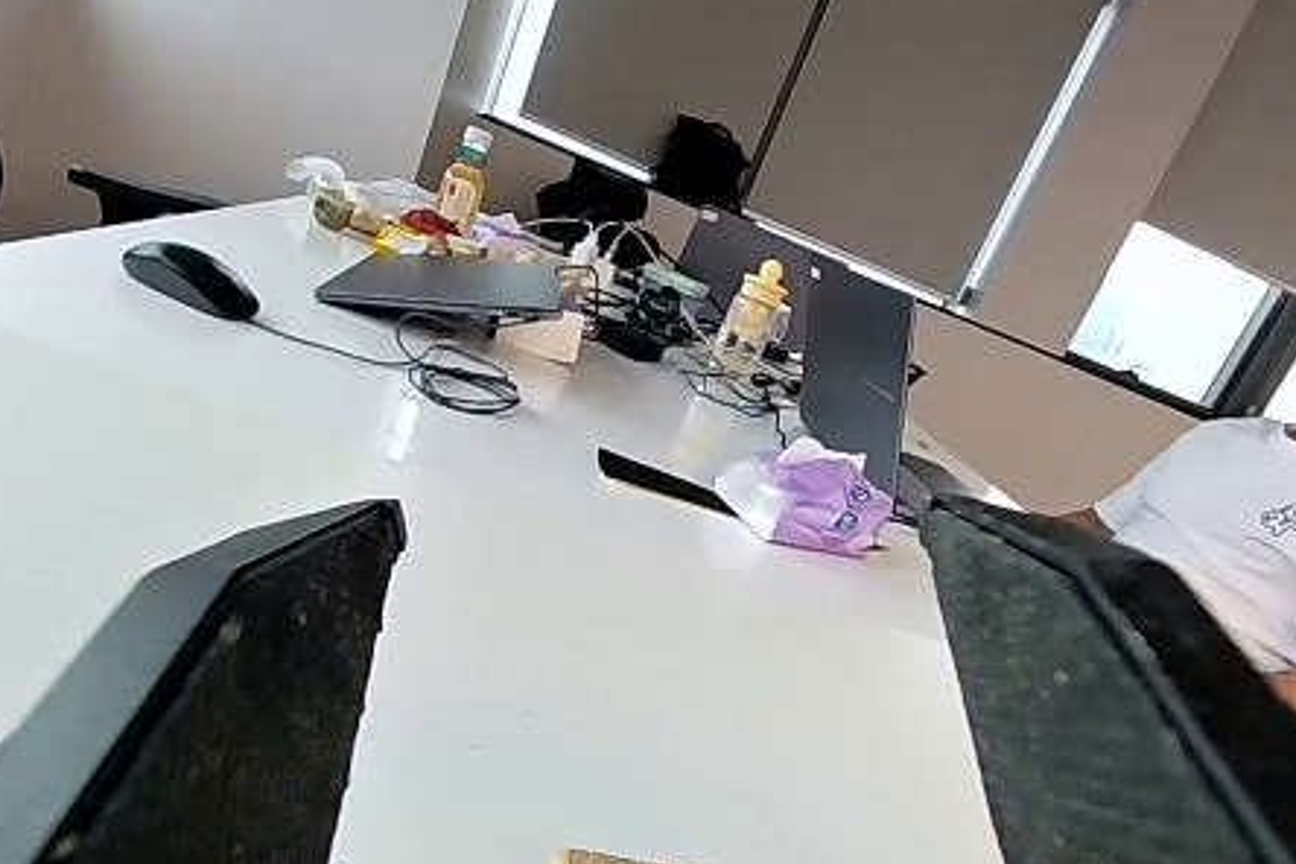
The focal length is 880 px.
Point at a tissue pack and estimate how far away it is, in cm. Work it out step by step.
Location: (801, 500)
Opposite edges: (729, 473), (889, 519)
Apparent size = sqrt((889 - 729)**2 + (519 - 473)**2) = 166 px
True size ~ 14.1 cm
Distance from the camera = focal length * true size / apparent size = 880 * 14.1 / 166 = 74.7 cm
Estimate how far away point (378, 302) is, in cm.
85.2
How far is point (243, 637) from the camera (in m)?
0.07
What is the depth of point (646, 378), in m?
1.12
